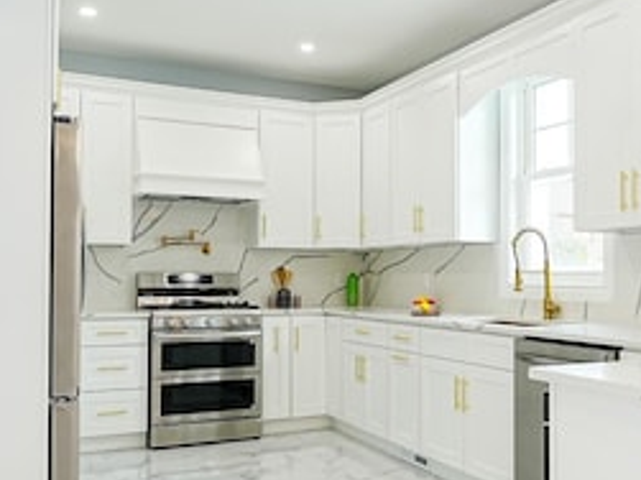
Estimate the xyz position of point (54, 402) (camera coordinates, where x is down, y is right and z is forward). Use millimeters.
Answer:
(660, -1062, 3139)

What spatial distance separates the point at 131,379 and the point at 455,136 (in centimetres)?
258

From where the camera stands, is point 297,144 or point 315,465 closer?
point 315,465

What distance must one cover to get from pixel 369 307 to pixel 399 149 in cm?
158

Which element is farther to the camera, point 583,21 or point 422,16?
point 422,16

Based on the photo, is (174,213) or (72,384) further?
(174,213)

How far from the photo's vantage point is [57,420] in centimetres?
313

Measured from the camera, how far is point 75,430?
3148 mm

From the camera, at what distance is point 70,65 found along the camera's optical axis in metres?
5.49

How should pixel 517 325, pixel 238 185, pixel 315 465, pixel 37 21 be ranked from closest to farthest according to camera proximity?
pixel 37 21
pixel 517 325
pixel 315 465
pixel 238 185

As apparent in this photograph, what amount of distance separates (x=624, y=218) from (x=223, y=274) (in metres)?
3.33

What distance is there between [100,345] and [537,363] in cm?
289

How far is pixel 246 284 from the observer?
5.91m

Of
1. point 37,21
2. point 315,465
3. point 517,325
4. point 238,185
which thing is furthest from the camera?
point 238,185

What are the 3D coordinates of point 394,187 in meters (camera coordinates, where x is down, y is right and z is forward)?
(-0.36, 0.52, 5.15)

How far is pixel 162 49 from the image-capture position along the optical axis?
17.6 feet

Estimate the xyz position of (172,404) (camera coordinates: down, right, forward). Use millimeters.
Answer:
(1083, -951, 5011)

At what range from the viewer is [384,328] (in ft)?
15.6

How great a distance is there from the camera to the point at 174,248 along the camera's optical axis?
18.7 ft

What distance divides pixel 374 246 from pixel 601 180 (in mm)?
2351

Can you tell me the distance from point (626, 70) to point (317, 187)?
2886 mm

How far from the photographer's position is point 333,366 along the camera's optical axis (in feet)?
17.7

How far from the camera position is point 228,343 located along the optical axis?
16.9 feet
